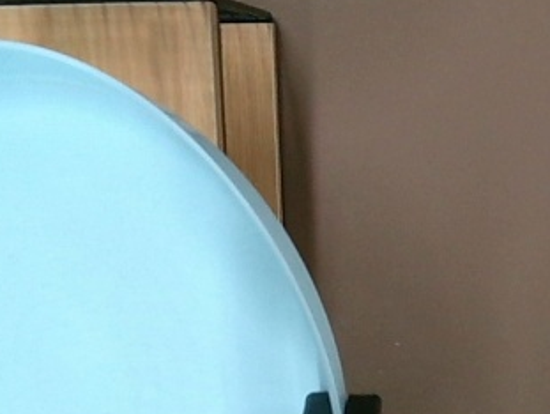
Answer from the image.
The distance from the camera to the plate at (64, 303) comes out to 0.20 metres.
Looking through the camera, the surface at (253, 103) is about 0.45 metres away.
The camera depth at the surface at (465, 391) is 0.49 metres.
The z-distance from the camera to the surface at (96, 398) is 0.20 metres.
